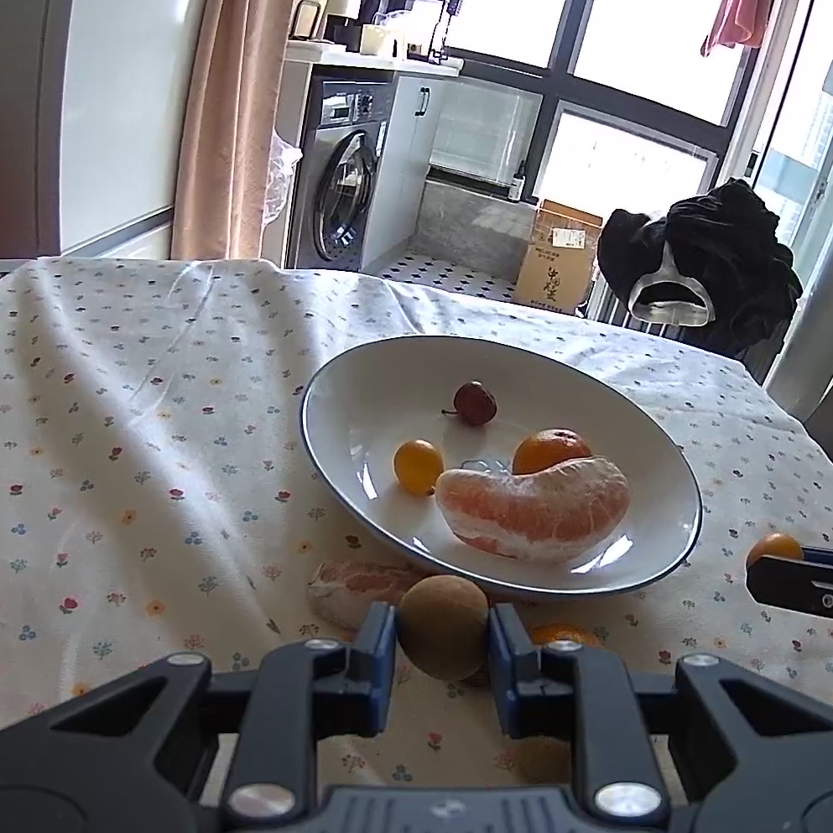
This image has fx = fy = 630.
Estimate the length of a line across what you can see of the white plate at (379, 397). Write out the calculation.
Physical size ≈ 19.9 cm
Edges: (303, 398), (696, 535)
Size in pixels = √((696 - 303)² + (535 - 398)²) = 416 px
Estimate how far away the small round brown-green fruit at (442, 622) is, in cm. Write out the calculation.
Physical size ≈ 2.5 cm
Edges: (442, 575), (442, 679)
Size in pixels = 679 - 575 = 104 px
Depth = focal length · physical size / size in pixels = 630 · 2.5 / 104 = 15.1 cm
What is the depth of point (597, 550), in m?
0.289
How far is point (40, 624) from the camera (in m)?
0.198
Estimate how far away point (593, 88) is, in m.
2.305
